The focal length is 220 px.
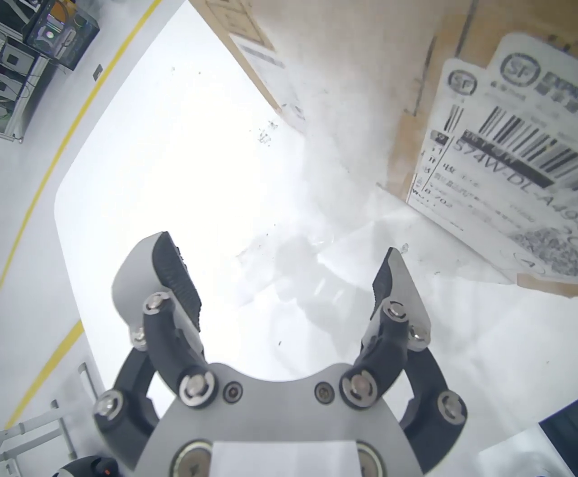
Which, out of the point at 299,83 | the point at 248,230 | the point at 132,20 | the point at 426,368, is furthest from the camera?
the point at 132,20

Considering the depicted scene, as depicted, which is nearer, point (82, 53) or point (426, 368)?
point (426, 368)

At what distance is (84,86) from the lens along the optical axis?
1.609 meters

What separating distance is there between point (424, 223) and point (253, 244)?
0.483ft

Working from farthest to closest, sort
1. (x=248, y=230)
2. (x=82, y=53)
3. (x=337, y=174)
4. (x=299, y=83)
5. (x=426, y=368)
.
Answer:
(x=82, y=53) → (x=248, y=230) → (x=337, y=174) → (x=299, y=83) → (x=426, y=368)

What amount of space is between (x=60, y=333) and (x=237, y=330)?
211.9 cm

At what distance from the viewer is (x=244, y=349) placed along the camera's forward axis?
0.700 ft

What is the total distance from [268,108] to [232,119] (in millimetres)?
44

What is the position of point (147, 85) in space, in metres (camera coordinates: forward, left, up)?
(0.298, 0.195, 0.226)

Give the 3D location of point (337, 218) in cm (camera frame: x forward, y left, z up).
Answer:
(18.5, -4.8, 1.9)

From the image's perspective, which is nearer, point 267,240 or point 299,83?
point 299,83

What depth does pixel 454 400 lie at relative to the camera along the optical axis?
67mm

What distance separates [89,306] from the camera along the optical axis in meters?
0.327

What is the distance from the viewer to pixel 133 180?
0.974ft

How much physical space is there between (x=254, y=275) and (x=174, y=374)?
0.149 m

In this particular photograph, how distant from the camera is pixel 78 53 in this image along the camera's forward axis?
66.11 inches

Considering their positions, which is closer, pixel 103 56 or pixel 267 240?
pixel 267 240

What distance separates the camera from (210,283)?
0.770 ft

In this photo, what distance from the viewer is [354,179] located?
0.180m

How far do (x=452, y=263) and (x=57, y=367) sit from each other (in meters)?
2.446

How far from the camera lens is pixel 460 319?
0.479ft

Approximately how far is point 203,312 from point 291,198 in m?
0.156

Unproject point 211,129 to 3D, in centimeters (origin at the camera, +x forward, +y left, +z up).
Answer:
(24.6, 8.2, 12.9)
